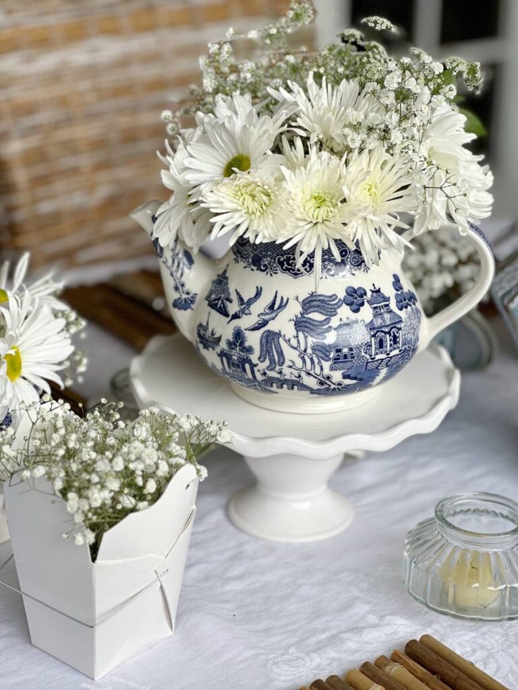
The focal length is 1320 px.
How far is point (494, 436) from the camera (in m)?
1.03
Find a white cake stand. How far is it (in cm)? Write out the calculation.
Position in the image: (296, 437)
Opposite edges: (139, 401), (429, 432)
Size in pixels = sqrt((429 - 139)^2 + (432 - 401)^2) = 292 px
Real size: about 20.1 cm
Depth = focal length * real size / size in pixels = 1320 * 20.1 / 292 = 90.9 cm
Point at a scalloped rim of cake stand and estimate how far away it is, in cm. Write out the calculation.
Position in the image: (298, 441)
Opposite edges: (135, 392), (442, 417)
Size in pixels = sqrt((442 - 135)^2 + (417 - 392)^2) = 308 px
Real size: about 20.3 cm
Depth = focal length * real size / size in pixels = 1320 * 20.3 / 308 = 87.0 cm
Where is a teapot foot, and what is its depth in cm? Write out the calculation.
Position in the image: (305, 401)
Opposite edges: (233, 391), (376, 396)
Size in pixels = sqrt((376 - 233)^2 + (396 - 391)^2) = 143 px
Real size: about 9.6 cm
Depth = focal length * real size / size in pixels = 1320 * 9.6 / 143 = 88.6 cm
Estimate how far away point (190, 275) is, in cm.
88.5
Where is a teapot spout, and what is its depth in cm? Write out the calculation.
Position in the image: (178, 271)
Opposite edges: (149, 201), (195, 338)
Size in pixels = sqrt((195 - 149)^2 + (338 - 201)^2) = 145 px
Real size: about 9.7 cm
Depth = focal length * real size / size in pixels = 1320 * 9.7 / 145 = 88.3 cm
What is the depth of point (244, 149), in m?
0.80
